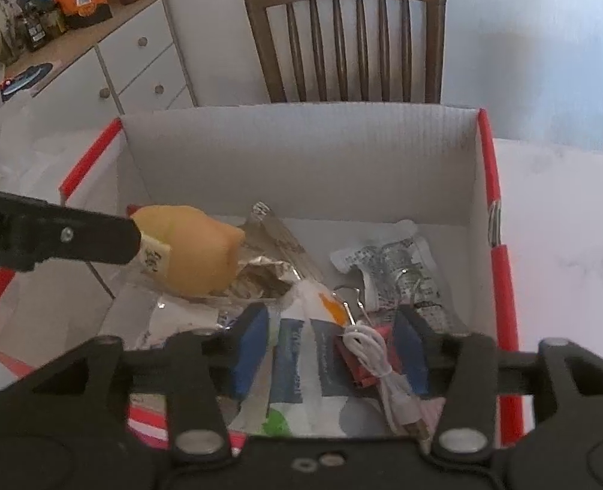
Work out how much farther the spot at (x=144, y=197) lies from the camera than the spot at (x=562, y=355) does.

295 millimetres

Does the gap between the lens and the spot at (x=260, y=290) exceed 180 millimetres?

yes

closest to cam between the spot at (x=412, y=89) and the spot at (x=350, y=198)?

the spot at (x=350, y=198)

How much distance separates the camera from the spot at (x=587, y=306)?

262 millimetres

